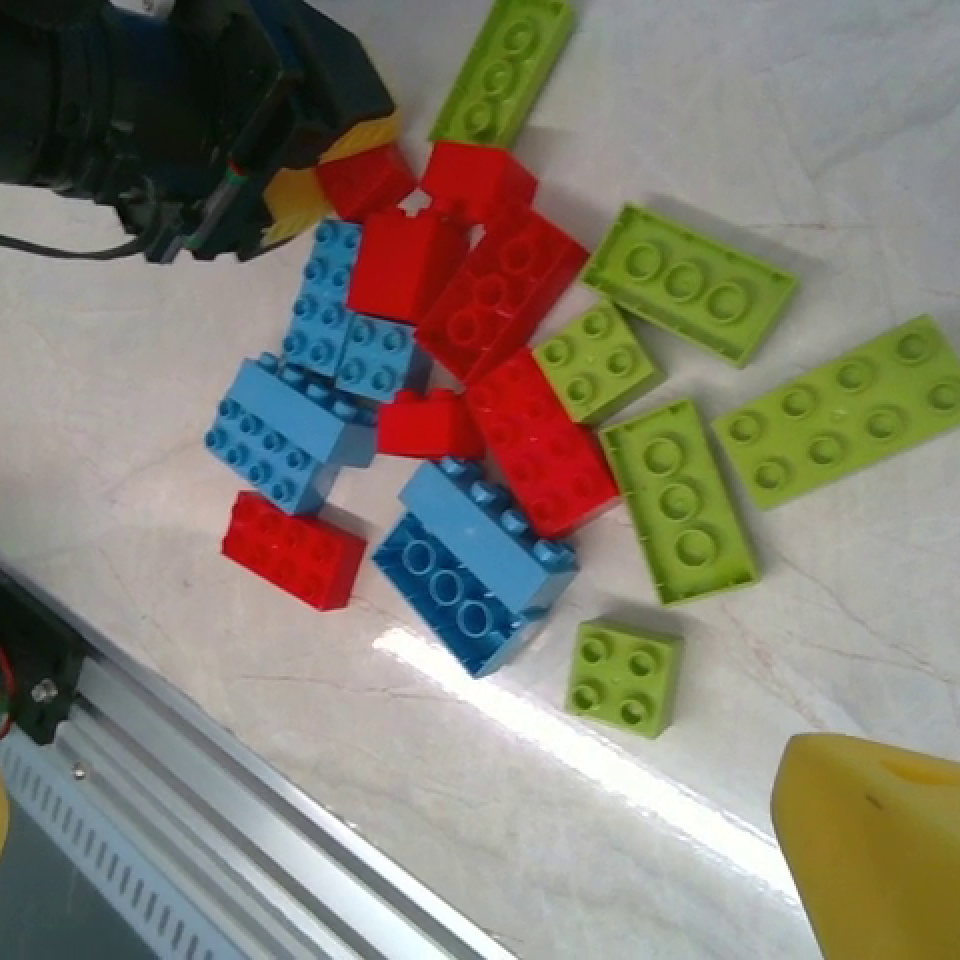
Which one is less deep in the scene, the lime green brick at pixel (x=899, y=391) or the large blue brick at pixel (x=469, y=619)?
It looks like the lime green brick is nearer.
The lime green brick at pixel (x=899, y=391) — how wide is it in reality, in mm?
31 mm or so.
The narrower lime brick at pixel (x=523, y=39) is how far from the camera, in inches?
11.9 in or so.
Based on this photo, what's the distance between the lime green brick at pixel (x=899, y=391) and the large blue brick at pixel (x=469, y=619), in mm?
I get 153 mm.
